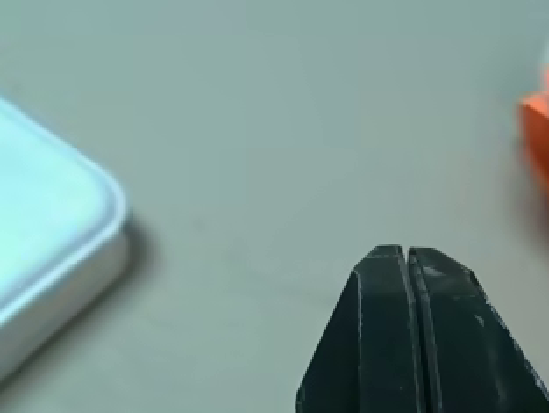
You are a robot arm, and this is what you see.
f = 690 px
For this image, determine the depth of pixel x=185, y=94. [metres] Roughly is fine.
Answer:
about 0.26 metres
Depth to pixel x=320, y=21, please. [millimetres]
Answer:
about 299 millimetres
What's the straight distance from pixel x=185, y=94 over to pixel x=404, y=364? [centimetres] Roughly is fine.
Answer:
about 19 centimetres
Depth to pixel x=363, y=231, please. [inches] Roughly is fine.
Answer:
about 9 inches
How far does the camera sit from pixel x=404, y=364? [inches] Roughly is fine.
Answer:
about 3 inches
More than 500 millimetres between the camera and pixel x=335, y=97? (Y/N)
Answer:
N
